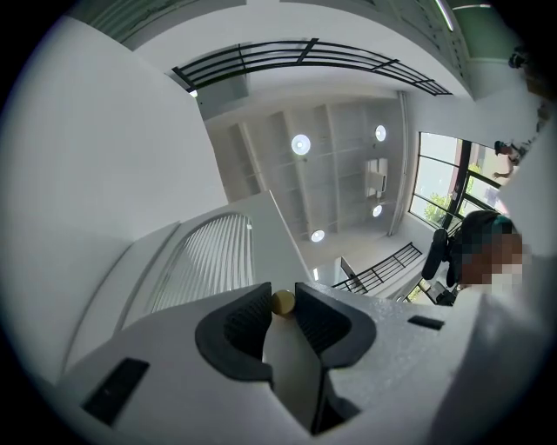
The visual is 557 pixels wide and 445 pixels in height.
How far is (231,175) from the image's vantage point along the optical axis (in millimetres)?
4038

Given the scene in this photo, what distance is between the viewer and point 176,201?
662 millimetres

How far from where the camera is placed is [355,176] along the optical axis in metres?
4.481

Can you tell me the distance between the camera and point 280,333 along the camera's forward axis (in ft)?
0.317

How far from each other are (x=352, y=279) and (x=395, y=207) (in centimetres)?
343.3

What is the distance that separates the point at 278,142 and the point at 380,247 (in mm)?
5816

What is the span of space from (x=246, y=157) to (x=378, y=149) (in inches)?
188.08

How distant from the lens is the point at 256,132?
347.6 centimetres

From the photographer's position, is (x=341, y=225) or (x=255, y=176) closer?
(x=255, y=176)

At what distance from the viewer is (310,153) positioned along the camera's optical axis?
3950 mm

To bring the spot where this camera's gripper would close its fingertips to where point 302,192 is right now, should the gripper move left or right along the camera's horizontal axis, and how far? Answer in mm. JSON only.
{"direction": "right", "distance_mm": 769}

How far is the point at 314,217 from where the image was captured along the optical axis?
524.1 centimetres

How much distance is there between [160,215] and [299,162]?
13.773ft

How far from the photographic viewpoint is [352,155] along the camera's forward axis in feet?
13.244

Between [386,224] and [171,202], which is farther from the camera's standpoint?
[386,224]

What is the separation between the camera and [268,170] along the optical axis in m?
4.145

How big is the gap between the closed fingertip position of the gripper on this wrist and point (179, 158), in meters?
1.136

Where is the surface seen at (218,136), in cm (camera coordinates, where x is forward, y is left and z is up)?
(336.6, 187.7, 255.4)

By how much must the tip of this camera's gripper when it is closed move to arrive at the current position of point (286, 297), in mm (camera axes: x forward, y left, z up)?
(-7, 3, -14)

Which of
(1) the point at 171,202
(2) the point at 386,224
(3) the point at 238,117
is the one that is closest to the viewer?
(1) the point at 171,202

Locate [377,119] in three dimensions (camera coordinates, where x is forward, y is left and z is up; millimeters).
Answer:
(3306, -3399, 3553)

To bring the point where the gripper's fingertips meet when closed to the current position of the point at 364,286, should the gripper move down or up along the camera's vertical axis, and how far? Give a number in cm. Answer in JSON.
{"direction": "down", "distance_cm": 228.5}

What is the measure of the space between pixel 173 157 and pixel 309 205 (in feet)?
15.060

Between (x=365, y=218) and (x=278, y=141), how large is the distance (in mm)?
5148

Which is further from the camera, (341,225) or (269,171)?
(341,225)

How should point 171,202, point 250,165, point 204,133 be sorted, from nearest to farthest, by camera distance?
point 171,202 → point 204,133 → point 250,165

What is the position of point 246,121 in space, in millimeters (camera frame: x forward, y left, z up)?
(3257, 1001, 2910)
